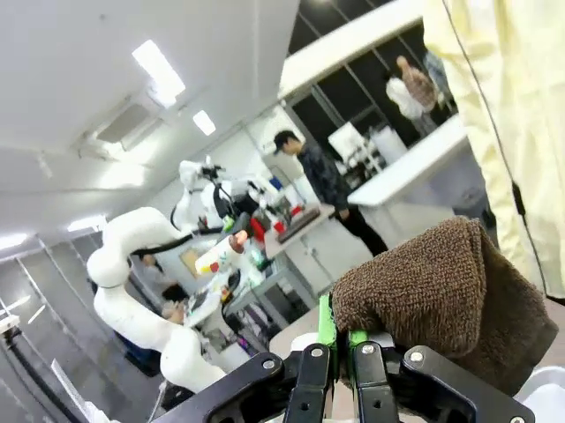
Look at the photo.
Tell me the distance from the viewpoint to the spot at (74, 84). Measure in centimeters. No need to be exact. Estimated at 168 cm.
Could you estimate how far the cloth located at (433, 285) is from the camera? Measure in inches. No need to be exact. About 4 in.
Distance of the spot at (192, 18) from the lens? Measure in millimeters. Depth: 1972 mm.
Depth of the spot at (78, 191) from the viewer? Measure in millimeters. Depth: 3157 mm.
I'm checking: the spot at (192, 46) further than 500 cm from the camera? no
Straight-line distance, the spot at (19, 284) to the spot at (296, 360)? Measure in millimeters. ~3667 mm
